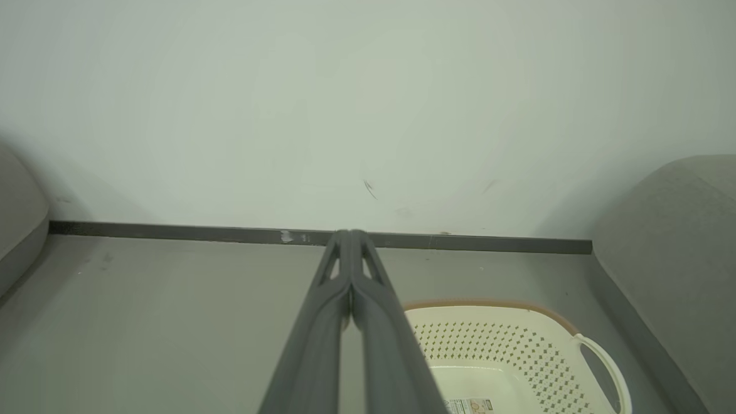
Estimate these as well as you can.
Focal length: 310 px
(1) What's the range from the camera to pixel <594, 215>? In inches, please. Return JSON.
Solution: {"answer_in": 27.8}
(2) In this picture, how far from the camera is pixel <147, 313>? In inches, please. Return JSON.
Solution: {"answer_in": 22.1}
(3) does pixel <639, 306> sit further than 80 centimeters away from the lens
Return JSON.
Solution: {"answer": false}
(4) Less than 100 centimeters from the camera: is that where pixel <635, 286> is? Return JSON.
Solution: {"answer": true}
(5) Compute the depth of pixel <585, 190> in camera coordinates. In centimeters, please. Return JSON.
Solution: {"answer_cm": 66.0}
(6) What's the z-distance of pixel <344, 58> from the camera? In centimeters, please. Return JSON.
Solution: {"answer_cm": 49.1}
